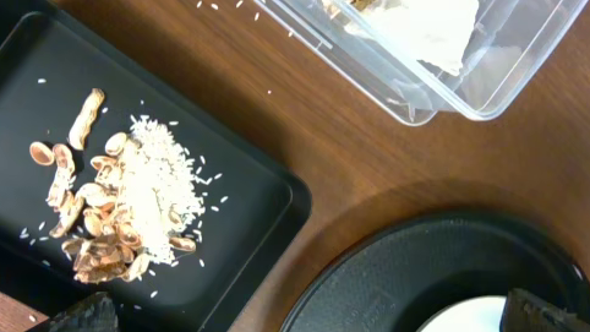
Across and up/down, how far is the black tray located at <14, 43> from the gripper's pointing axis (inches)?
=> Go 8.8 inches left and 1.2 inches up.
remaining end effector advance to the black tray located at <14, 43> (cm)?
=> About 23.5 centimeters along the axis.
